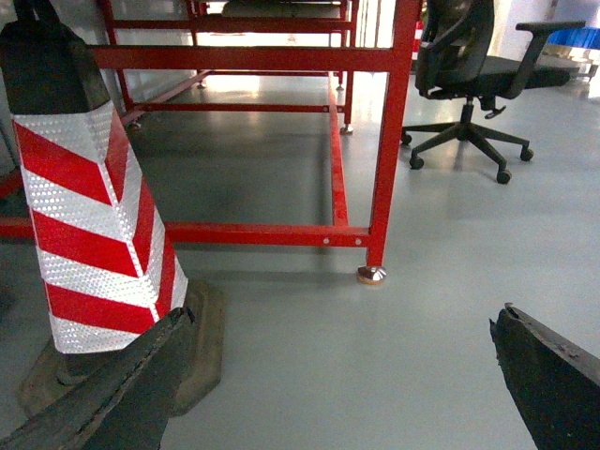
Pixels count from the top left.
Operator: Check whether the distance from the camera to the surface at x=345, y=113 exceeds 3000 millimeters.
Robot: No.
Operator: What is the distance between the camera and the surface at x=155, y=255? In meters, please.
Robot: 0.696 meters.
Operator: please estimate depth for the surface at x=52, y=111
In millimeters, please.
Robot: 518 millimeters.
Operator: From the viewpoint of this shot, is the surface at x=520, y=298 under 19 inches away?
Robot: No.
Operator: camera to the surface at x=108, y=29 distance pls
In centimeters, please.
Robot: 192.3 centimeters.
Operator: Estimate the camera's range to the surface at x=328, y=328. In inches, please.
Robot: 34.5 inches.
